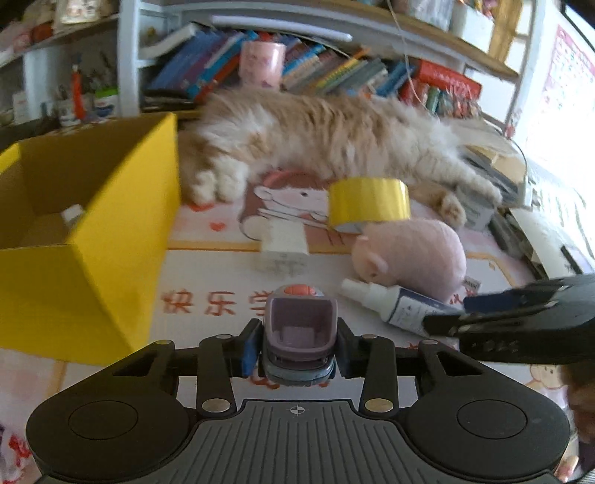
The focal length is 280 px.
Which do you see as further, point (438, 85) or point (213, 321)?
point (438, 85)

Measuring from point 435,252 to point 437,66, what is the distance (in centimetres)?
63.3

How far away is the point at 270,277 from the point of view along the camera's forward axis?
25.0cm

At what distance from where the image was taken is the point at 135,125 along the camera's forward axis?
0.735 feet

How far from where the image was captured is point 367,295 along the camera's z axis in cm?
22.0

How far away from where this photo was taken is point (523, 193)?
399mm

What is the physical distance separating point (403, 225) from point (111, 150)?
0.30 meters

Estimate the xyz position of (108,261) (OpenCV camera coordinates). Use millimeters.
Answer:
(-102, 3, 123)

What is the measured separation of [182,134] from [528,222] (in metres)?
0.58

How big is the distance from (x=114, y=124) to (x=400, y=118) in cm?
45.0

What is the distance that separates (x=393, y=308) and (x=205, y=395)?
0.579 ft

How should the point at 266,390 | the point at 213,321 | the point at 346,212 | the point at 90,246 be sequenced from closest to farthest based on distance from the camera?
the point at 90,246
the point at 266,390
the point at 213,321
the point at 346,212

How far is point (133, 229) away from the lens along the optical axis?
0.527 ft

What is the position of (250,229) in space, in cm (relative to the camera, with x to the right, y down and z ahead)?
(-5.3, -2.8, 29.6)

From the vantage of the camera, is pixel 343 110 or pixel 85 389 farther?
pixel 343 110

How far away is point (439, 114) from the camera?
0.55 m

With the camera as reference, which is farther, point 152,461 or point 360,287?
point 360,287

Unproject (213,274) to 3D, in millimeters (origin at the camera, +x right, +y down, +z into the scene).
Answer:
(-77, 17, 240)

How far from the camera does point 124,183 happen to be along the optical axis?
0.14 metres

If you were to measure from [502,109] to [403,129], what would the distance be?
47.6 cm

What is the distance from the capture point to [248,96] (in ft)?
1.24

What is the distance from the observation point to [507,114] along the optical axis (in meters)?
0.52

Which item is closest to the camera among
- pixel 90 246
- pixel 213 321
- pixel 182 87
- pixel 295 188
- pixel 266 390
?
pixel 90 246
